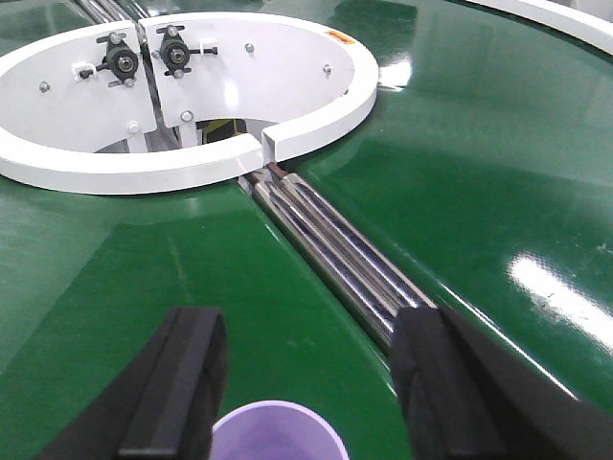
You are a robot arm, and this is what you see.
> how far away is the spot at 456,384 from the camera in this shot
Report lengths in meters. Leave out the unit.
0.091
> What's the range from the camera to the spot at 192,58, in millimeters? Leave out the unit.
1017
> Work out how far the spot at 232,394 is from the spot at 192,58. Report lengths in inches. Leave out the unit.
32.4
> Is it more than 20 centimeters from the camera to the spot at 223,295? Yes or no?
yes
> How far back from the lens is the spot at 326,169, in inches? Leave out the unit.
24.4
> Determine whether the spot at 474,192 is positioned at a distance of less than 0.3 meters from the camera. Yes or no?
no
